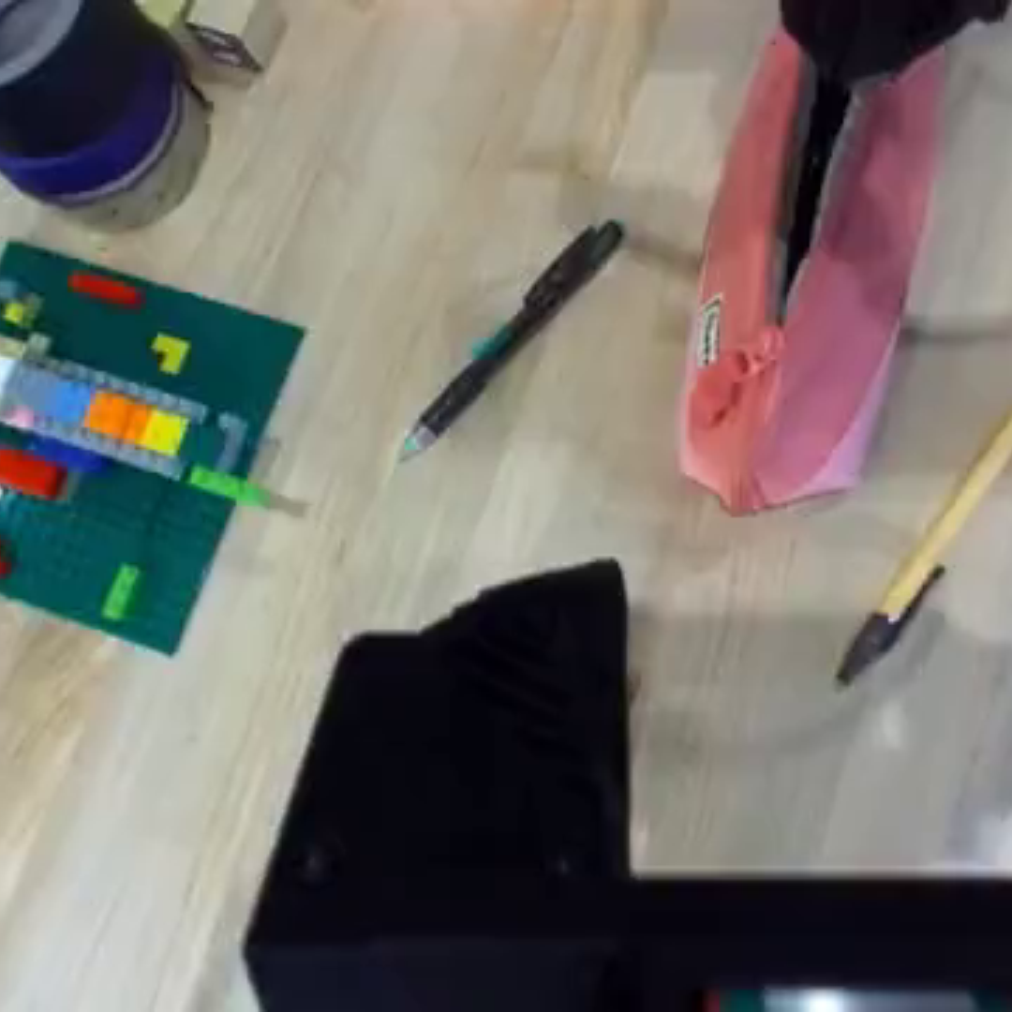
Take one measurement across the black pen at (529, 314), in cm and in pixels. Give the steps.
True size ≈ 14.3 cm
Edges: (400, 451), (616, 223)
Size in pixels = √((616 - 400)² + (451 - 223)²) = 314 px
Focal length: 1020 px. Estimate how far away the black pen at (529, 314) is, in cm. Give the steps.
Depth = focal length · true size / size in pixels = 1020 · 14.3 / 314 = 46.5 cm
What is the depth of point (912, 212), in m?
0.396
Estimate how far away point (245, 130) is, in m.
0.503
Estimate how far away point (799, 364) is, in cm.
37.7
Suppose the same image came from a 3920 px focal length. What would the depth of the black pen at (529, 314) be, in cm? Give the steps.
Depth = focal length · true size / size in pixels = 3920 · 14.3 / 314 = 178.5 cm
